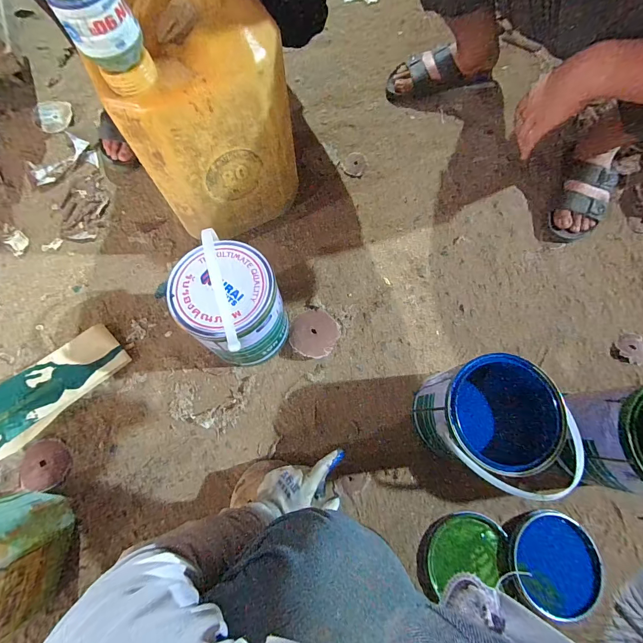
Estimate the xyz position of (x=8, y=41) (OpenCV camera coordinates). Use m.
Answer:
(-0.718, -0.643, 0.789)

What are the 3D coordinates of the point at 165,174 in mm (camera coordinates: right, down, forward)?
(-244, -230, 539)

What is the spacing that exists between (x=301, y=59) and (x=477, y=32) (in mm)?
449

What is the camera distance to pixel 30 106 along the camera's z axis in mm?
901

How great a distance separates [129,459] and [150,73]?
611mm

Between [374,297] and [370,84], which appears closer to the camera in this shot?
[374,297]

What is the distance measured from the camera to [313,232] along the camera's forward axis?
0.773 m

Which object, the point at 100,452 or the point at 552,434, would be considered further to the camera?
the point at 100,452

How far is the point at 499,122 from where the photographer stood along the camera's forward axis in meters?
0.878

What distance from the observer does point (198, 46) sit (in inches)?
17.11

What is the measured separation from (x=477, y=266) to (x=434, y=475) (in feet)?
1.427

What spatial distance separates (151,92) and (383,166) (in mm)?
556

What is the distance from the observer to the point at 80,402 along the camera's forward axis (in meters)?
0.658

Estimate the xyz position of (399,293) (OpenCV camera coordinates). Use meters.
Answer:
(0.165, -0.060, 0.725)

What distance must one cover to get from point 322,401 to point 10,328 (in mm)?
665

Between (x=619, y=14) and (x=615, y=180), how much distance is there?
12.15 inches

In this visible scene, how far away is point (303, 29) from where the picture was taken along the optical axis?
65.3cm

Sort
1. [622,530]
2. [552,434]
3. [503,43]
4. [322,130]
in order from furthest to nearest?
[503,43], [322,130], [622,530], [552,434]

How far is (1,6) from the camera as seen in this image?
0.819m

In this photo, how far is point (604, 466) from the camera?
51.0cm

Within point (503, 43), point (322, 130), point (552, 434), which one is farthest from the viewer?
point (503, 43)

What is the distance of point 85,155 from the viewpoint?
2.781 ft

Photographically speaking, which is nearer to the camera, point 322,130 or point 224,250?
point 224,250
